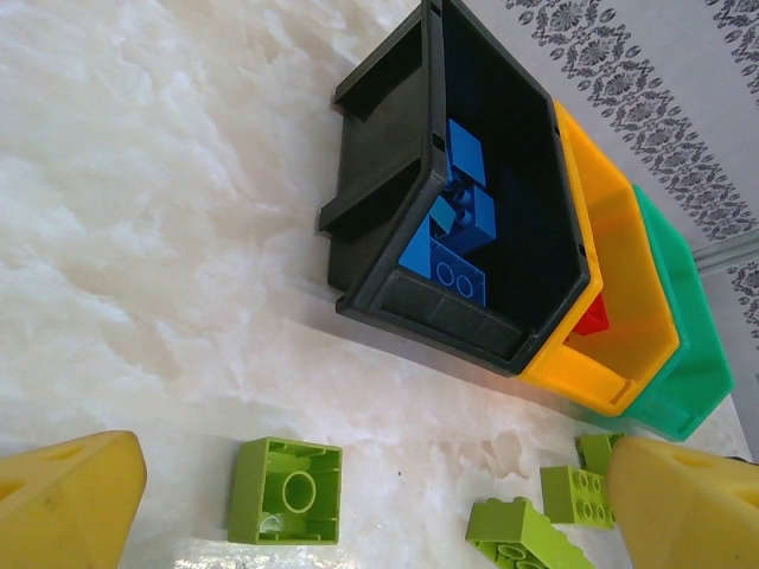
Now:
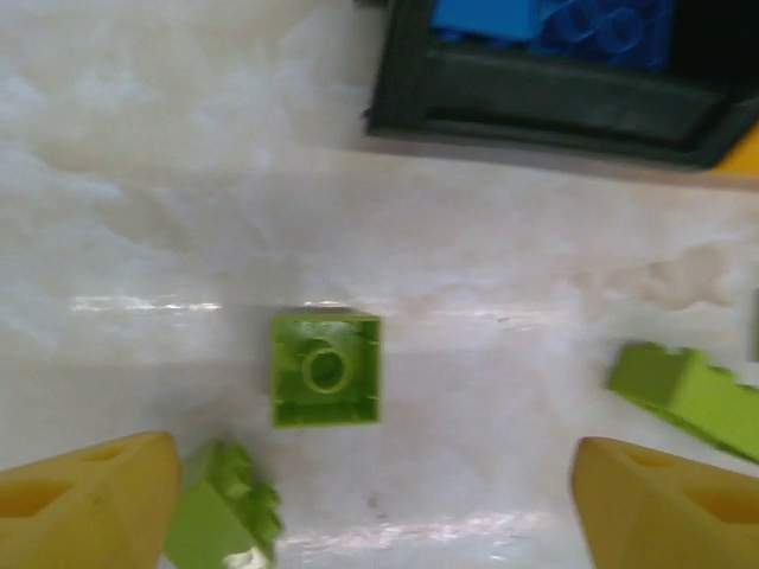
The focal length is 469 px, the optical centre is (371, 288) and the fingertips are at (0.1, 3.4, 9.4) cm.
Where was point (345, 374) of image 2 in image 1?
[313, 496]
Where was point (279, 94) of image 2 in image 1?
[262, 275]
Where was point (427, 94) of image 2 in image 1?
[383, 295]
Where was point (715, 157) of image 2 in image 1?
[520, 367]
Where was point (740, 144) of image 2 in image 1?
[531, 362]
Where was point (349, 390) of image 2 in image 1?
[314, 512]
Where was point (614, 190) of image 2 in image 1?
[458, 385]
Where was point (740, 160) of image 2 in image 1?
[531, 373]
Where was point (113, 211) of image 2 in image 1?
[115, 332]
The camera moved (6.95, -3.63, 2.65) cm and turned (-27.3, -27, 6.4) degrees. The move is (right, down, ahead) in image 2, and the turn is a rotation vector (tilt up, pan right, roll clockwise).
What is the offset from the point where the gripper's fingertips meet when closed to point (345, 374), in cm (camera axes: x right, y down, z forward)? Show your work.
Same point in image 1: (313, 496)
Lens distortion: small
Corrected for the turn = (313, 496) rotated by (27.3, 27, -6.4) degrees = (551, 254)
Parallax in x = 551 - 345 = 206 px
Pixels from centre = 551 - 371 = 180 px
Depth = (focal length * move right - pixels from centre * move ahead) / parallax = (469 * 6.95 - 180 * 2.65) / 206 = (3259.55 - 477) / 206 = 2782.55 / 206 = 13.5 cm
Right of the camera = (x - centre x) * depth / focal length = (345 - 371) * 13.5 / 469 = -0.7 cm
Down from the camera = (y - centre y) * depth / focal length = (374 - 288) * 13.5 / 469 = 2.5 cm
Offset = (right, down, depth) - fingertips = (-0.7, 2.5, 13.5) - (0.1, 3.4, 9.4) = (-0.8, -0.9, 4.1) cm
Between the fingers? no
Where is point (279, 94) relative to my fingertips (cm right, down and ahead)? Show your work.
Same point in image 1: (262, 275)
Lens distortion: small
Corrected for the turn = (262, 275) rotated by (27.3, 27, -6.4) degrees = (477, 26)
Parallax in x = 477 - 279 = 198 px
Pixels from centre = 477 - 371 = 106 px
Depth = (focal length * move right - pixels from centre * move ahead) / parallax = (469 * 6.95 - 106 * 2.65) / 198 = (3259.55 - 280.9) / 198 = 2978.65 / 198 = 15.0 cm
Right of the camera = (x - centre x) * depth / focal length = (279 - 371) * 15.0 / 469 = -2.9 cm
Down from the camera = (y - centre y) * depth / focal length = (94 - 288) * 15.0 / 469 = -6.2 cm
Offset = (right, down, depth) - fingertips = (-2.9, -6.2, 15.0) - (0.1, 3.4, 9.4) = (-3.0, -9.6, 5.6) cm
Between the fingers? no
